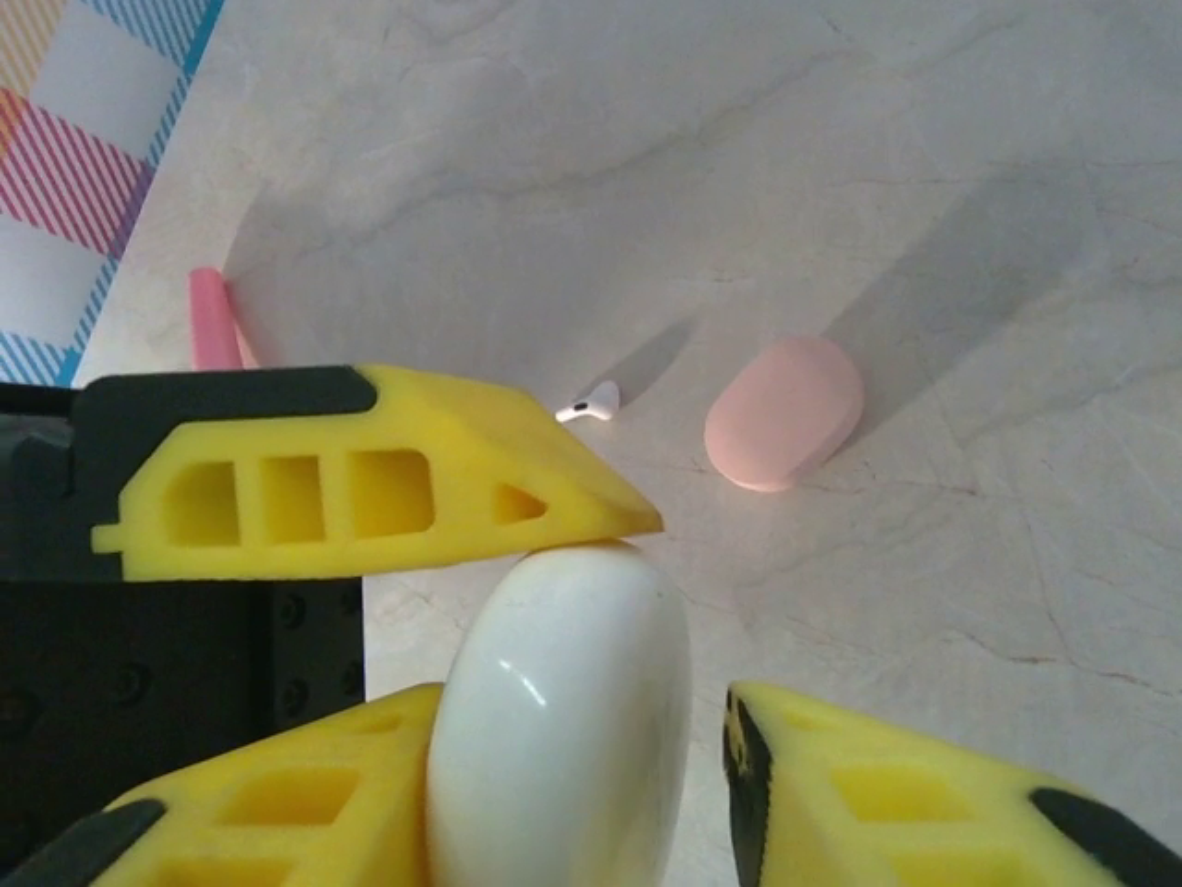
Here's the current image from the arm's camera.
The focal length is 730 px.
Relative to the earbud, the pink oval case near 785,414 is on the right in the image.
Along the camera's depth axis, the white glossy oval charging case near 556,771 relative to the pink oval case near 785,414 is closer.
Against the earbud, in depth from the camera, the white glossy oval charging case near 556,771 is closer.
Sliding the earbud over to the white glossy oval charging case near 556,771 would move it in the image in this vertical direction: down.
